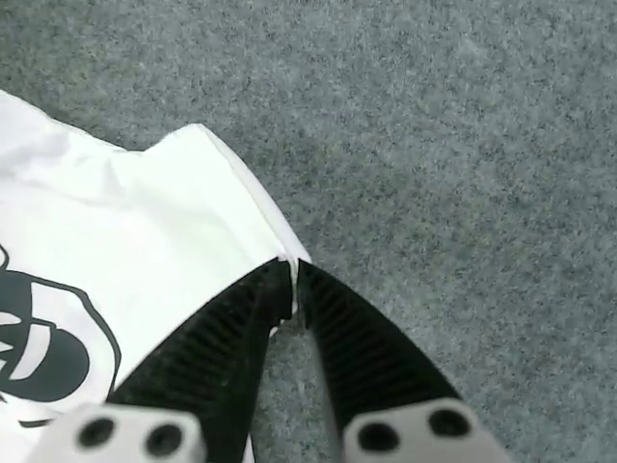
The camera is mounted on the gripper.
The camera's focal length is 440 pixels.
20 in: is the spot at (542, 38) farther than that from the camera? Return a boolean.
False
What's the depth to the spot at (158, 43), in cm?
21.8
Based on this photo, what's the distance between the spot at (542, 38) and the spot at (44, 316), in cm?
29.8
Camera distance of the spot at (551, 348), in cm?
26.1
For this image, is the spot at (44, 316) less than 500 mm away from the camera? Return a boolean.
True
